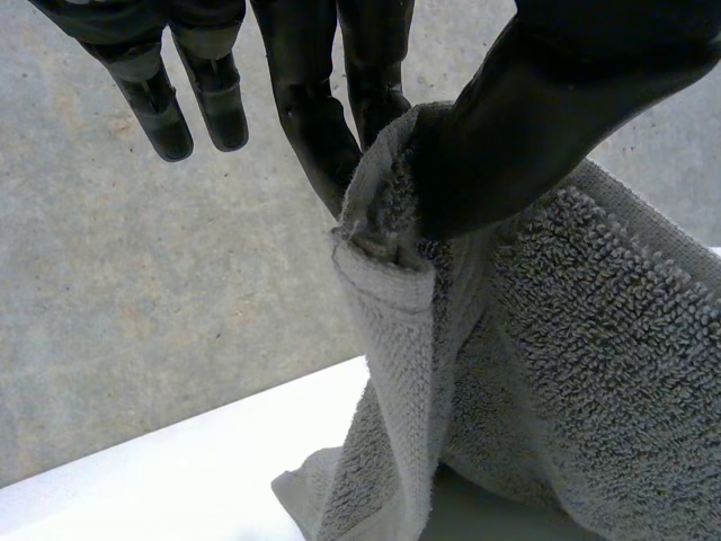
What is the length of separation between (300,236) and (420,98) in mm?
302

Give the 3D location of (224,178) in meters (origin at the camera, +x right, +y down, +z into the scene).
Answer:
(-0.193, -0.135, 0.624)

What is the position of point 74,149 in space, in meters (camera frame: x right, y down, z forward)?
(-0.367, -0.160, 0.560)

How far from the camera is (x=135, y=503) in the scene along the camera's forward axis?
0.436 m

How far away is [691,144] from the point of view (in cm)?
93.5

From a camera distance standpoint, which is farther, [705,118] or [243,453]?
[705,118]

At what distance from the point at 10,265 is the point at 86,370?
0.522ft

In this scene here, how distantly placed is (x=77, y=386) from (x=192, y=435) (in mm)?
168

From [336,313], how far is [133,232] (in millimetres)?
308

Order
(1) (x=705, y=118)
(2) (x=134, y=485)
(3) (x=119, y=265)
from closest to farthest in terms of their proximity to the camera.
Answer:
(2) (x=134, y=485), (3) (x=119, y=265), (1) (x=705, y=118)

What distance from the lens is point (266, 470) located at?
0.433 meters

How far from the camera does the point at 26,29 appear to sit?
53.7cm

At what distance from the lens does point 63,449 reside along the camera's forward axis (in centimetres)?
57.3

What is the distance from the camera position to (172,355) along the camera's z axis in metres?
0.613

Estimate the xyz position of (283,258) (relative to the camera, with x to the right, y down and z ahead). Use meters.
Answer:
(-0.116, -0.023, 0.657)

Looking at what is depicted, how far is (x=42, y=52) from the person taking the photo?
0.544 meters

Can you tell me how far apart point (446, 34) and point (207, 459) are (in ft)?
2.365

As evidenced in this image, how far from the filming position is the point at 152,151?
23.28 inches

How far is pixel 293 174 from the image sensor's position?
0.656 m

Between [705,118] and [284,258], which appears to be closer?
[284,258]

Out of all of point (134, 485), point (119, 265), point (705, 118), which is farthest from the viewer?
point (705, 118)

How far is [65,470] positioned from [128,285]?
243mm

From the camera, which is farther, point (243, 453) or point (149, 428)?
point (149, 428)
